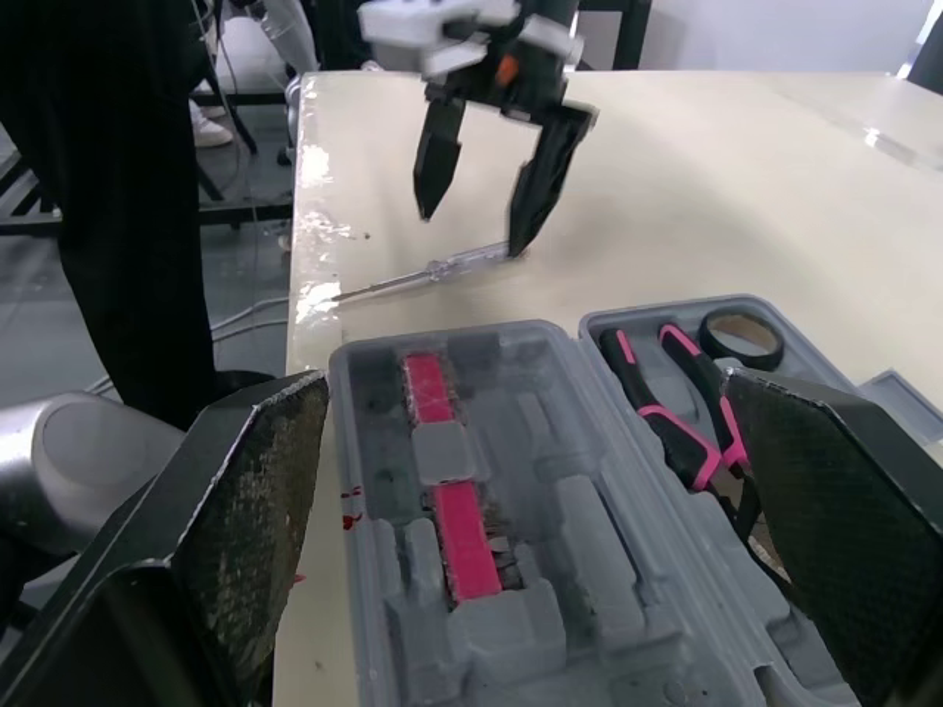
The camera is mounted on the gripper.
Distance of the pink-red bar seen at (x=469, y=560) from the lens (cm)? 20.5 cm
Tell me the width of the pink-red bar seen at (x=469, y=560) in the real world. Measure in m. 0.016 m
